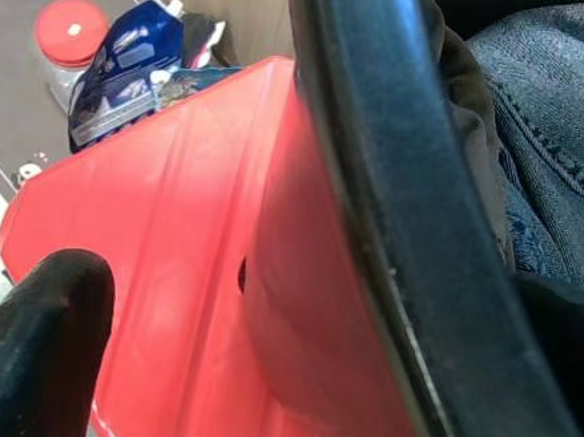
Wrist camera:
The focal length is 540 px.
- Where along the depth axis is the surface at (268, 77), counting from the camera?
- about 38.3 cm
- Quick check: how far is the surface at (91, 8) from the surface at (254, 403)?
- about 72.4 cm
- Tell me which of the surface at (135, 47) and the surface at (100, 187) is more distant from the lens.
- the surface at (135, 47)
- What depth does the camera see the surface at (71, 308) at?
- about 7.3 cm
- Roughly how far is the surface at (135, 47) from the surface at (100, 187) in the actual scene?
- about 48.3 cm
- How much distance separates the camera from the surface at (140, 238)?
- about 33.3 cm
